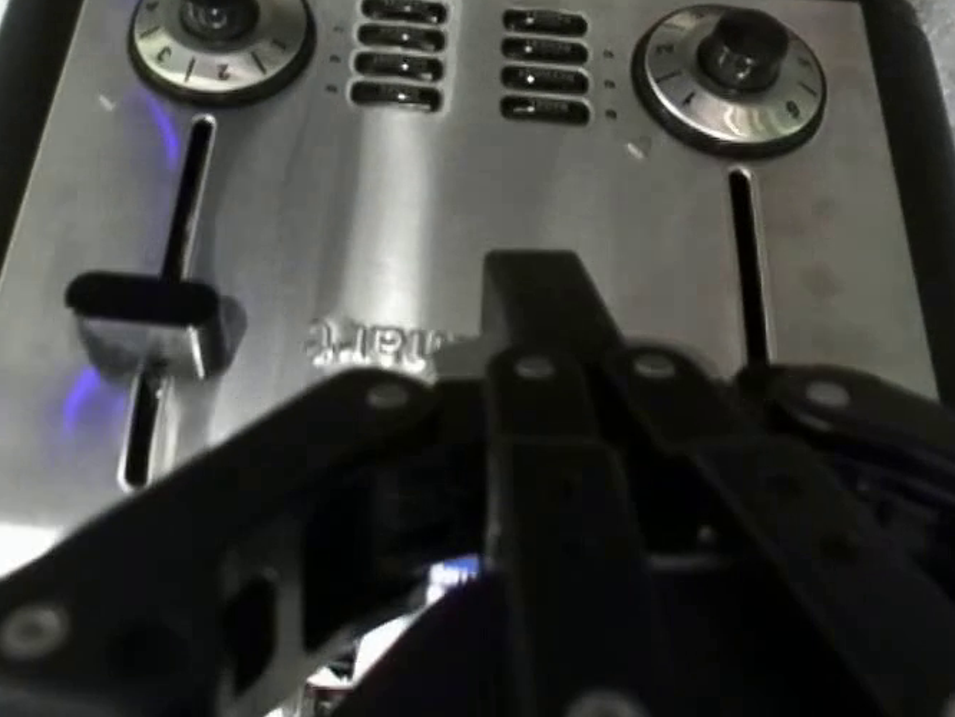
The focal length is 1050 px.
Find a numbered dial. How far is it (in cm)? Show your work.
Pixel: (727, 72)
Endpoints: (632, 68), (825, 92)
Apparent span = √((825 − 632)² + (92 − 68)²) = 194 px
True span ≈ 5.3 cm
Depth = focal length × true span / apparent span = 1050 × 5.3 / 194 = 28.7 cm
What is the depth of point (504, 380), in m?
0.12
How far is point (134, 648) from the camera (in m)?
0.09
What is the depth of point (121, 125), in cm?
28.0
